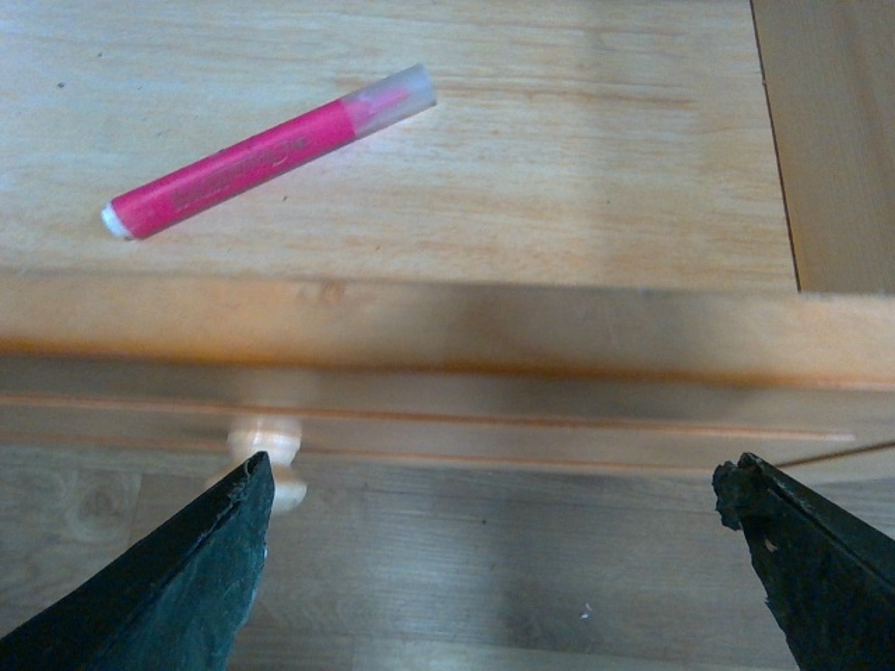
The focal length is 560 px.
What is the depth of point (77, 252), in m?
0.202
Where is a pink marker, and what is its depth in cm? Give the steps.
Pixel: (160, 203)
Opposite edges: (108, 227), (430, 84)
Span in the image = √((430 - 108)² + (227 - 84)²) = 352 px
Real span ≈ 12.9 cm
Depth = focal length · real span / span in the image = 560 · 12.9 / 352 = 20.5 cm
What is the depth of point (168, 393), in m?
0.103
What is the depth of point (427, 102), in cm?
21.6
